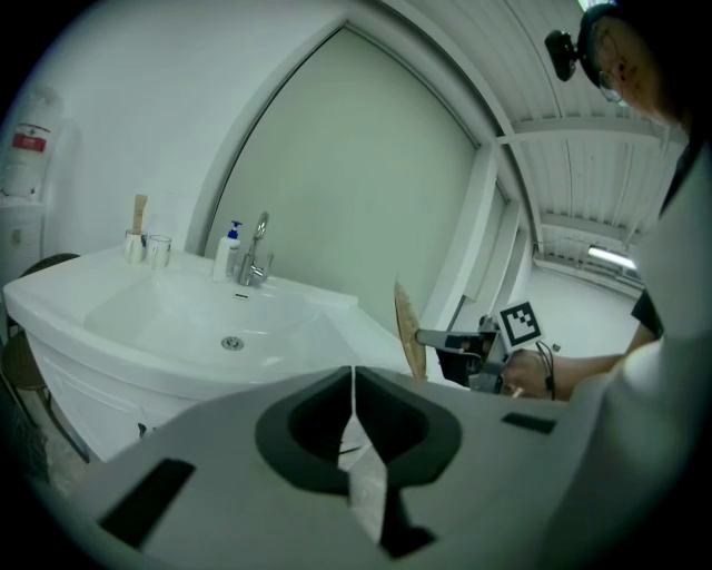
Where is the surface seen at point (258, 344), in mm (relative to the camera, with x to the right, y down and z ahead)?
(-312, 190, 478)

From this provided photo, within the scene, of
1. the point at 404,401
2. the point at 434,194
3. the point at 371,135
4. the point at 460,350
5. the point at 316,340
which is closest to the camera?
the point at 404,401

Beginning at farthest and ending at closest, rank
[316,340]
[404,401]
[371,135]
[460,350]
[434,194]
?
[434,194]
[371,135]
[316,340]
[460,350]
[404,401]

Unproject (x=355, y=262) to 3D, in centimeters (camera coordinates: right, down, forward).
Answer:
(-0.5, -13.2, 94.4)

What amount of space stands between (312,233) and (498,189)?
236.0 centimetres

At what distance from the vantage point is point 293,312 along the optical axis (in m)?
0.590

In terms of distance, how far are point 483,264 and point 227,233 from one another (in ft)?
7.870

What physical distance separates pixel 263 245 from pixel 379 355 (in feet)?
2.177

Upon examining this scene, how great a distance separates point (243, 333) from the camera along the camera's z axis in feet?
1.591

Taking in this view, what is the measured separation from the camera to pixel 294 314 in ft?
1.946

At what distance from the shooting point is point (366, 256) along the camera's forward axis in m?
0.969

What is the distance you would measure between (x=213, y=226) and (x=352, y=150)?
76.0 cm

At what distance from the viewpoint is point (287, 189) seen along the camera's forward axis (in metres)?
0.667

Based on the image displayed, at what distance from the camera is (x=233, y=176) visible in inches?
21.27

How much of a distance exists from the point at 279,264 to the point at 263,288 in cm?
21.8

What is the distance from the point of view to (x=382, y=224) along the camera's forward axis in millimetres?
952

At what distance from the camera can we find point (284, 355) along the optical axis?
48.3cm

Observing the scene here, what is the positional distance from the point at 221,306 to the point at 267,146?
2.260ft

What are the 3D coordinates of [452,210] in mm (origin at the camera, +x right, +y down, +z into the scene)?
(796, -619, 1217)

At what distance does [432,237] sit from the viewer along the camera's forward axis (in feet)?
3.902

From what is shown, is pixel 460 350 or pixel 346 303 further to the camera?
pixel 346 303

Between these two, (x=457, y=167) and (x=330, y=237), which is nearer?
(x=330, y=237)
